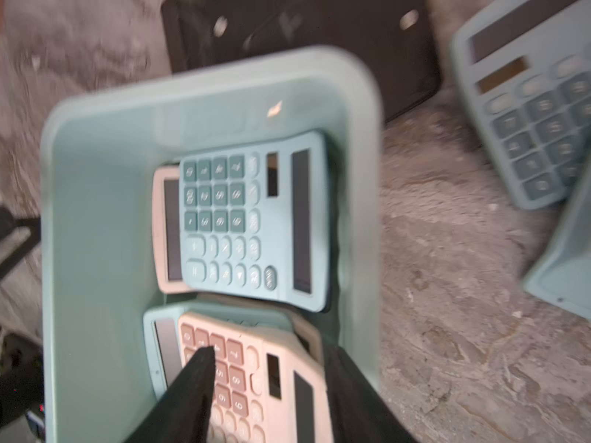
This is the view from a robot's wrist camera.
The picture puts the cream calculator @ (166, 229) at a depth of 22.0 cm.
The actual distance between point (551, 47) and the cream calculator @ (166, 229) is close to 32.7 cm.
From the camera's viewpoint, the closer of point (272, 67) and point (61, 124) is point (272, 67).
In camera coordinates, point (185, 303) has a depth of 21.4 cm.
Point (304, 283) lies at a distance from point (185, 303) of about 11.0 cm.
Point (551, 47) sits 19.4 cm from the camera.
